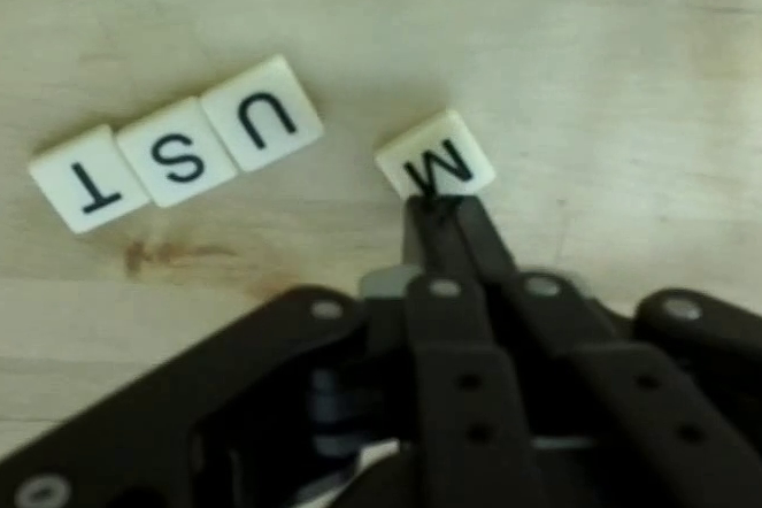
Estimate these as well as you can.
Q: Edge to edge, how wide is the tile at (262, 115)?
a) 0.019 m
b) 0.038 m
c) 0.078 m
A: a) 0.019 m
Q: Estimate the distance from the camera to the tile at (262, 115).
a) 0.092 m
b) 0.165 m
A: b) 0.165 m
